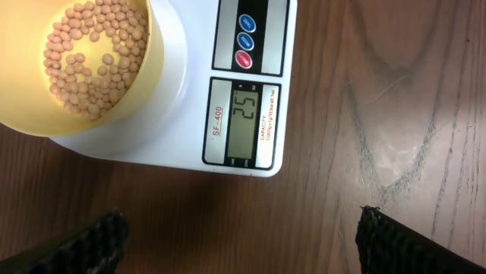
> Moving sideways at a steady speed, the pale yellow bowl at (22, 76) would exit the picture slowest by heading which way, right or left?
Right
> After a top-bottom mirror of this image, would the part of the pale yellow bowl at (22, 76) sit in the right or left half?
Left
